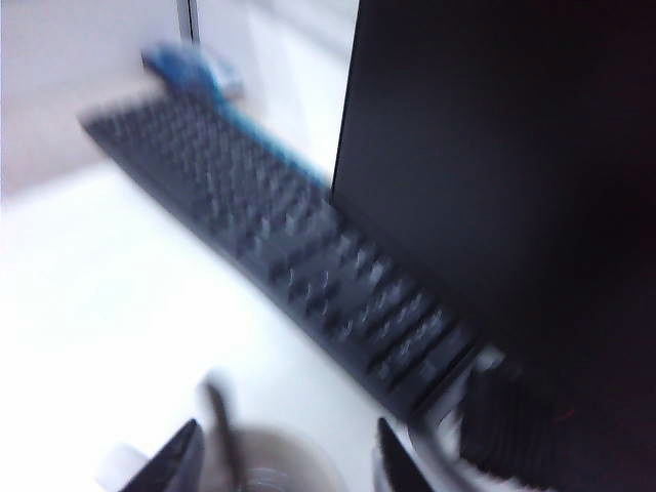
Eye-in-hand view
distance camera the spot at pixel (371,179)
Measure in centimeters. Roughly 29.2 centimeters
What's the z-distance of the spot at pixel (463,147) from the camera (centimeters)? Roughly 22.7 centimeters
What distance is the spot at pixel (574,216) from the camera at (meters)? Roughly 0.199 meters
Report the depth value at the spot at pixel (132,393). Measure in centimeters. Roughly 31.6 centimeters
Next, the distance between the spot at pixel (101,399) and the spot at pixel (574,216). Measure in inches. Roughly 11.9 inches
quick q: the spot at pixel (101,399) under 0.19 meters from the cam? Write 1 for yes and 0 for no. 0
